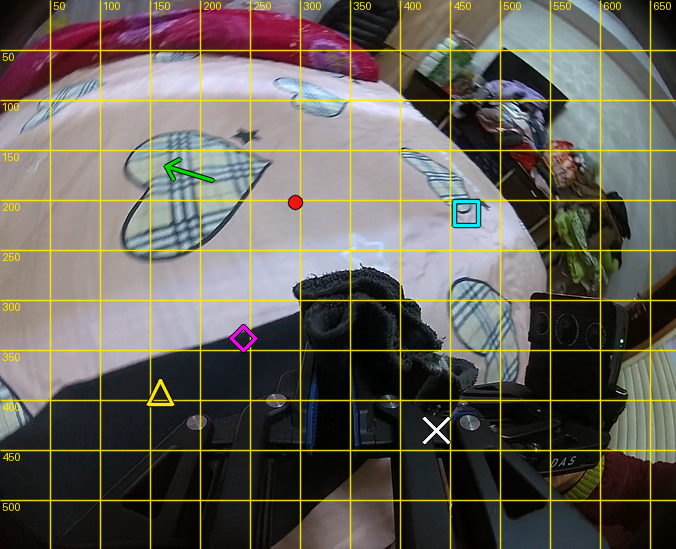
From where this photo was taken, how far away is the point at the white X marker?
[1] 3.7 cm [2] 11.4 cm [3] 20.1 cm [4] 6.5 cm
[4]
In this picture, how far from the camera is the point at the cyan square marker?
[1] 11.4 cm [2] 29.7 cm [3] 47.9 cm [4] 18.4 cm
[3]
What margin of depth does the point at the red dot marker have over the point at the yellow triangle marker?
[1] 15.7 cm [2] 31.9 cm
[1]
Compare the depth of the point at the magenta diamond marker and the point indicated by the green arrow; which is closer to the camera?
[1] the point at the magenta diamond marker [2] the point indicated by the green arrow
[1]
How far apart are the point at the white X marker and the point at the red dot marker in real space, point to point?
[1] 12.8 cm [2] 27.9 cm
[2]
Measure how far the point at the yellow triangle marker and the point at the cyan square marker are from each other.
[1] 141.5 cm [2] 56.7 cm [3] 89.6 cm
[2]
